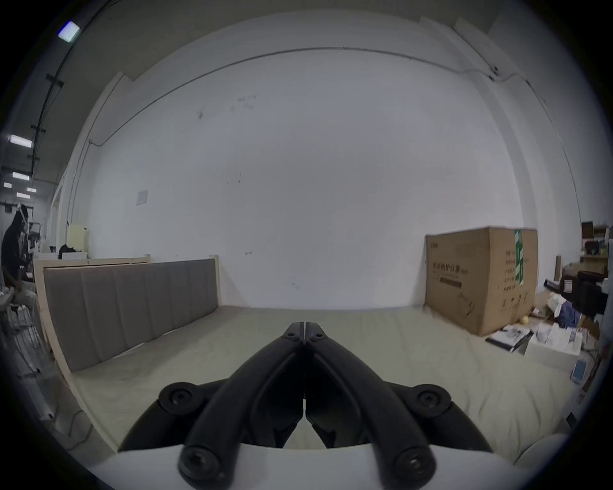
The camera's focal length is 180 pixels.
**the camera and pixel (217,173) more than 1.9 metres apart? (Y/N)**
N.

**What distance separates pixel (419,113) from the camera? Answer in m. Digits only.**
1.11

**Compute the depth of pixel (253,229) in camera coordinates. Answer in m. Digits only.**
1.23

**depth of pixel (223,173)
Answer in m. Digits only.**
1.27

